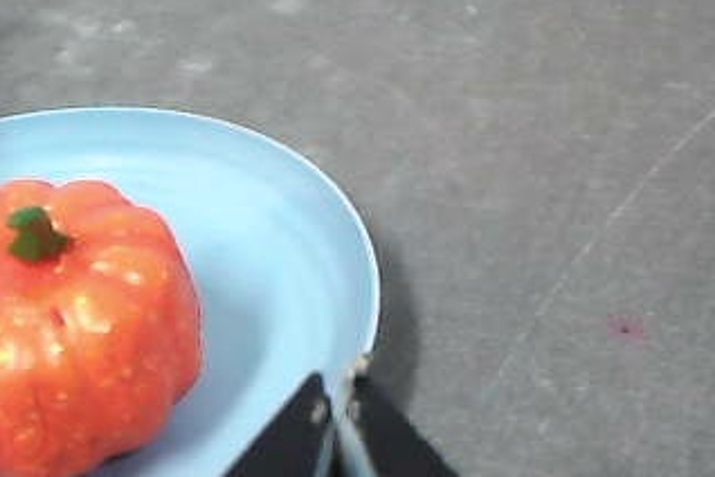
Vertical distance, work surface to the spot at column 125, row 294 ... 53 millimeters.
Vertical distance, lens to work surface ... 212 millimeters.
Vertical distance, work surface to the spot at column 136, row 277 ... 54 millimeters.
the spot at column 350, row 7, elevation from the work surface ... 0 millimeters.
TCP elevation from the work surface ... 109 millimeters.
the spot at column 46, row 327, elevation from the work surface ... 55 millimeters.
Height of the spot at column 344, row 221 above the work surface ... 22 millimeters.
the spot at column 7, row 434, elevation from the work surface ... 36 millimeters.
